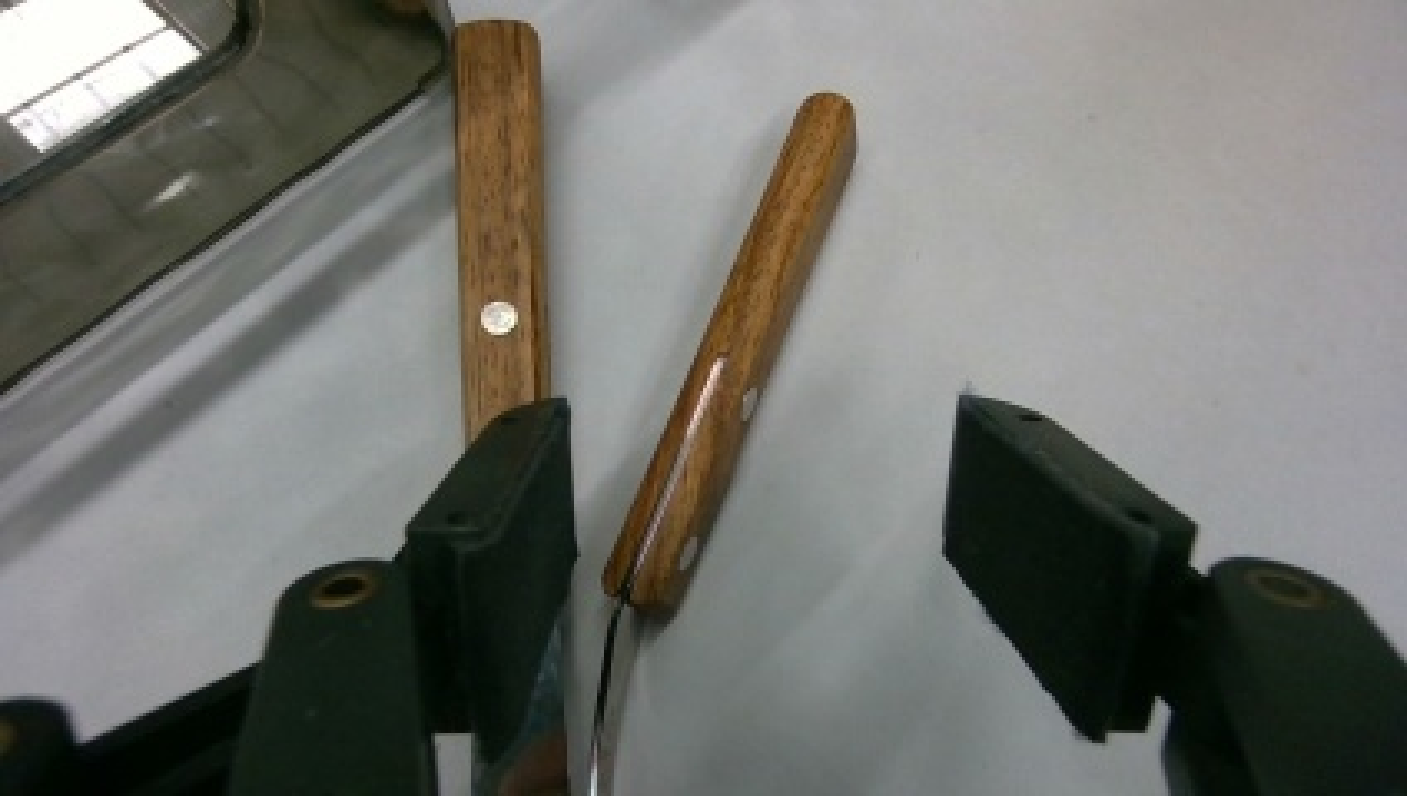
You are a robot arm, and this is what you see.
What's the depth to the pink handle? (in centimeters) I can't see the pink handle here.
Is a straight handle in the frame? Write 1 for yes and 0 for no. 1
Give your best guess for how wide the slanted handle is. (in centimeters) Best guess: 1.3 centimeters.
